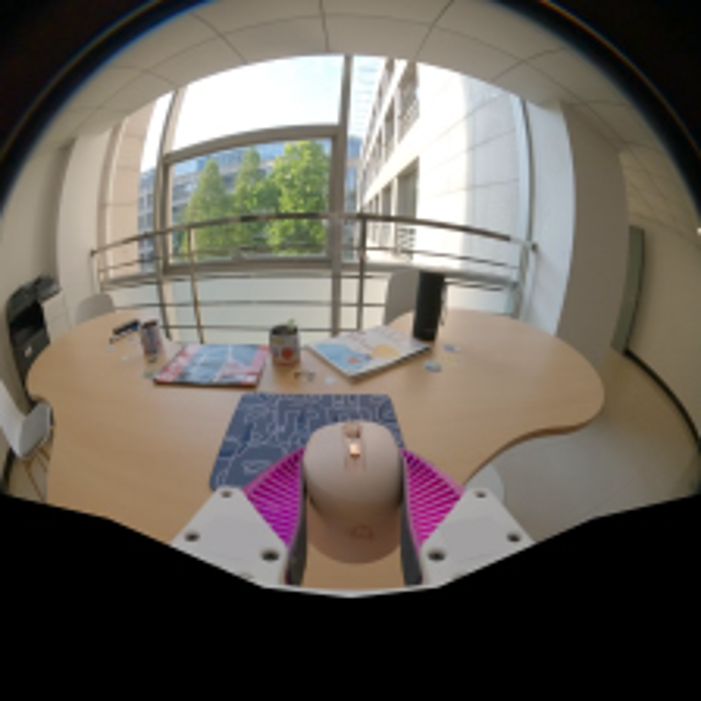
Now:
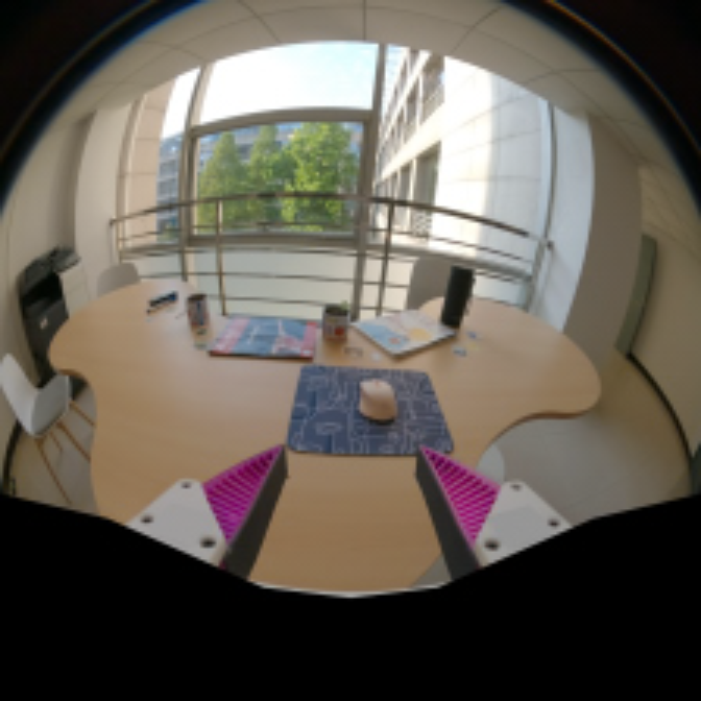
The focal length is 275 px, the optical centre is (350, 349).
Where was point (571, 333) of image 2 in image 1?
[565, 336]
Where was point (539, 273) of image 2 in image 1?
[526, 278]
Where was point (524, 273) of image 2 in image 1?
[509, 280]
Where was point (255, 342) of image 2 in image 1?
[200, 370]
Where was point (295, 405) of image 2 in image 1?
[226, 439]
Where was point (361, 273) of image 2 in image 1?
[338, 295]
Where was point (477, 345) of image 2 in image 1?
[454, 359]
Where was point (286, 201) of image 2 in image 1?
[258, 225]
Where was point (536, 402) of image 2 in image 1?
[528, 418]
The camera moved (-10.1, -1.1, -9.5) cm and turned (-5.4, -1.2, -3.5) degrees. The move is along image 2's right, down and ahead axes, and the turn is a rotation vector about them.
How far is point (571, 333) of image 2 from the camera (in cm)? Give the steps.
Same point in image 1: (565, 336)
Lens distortion: too large to triangulate
Depth by eye ≈ 159.0 cm
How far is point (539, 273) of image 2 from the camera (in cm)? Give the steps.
Same point in image 1: (526, 278)
Lens distortion: too large to triangulate
Depth by eye ≈ 189.7 cm
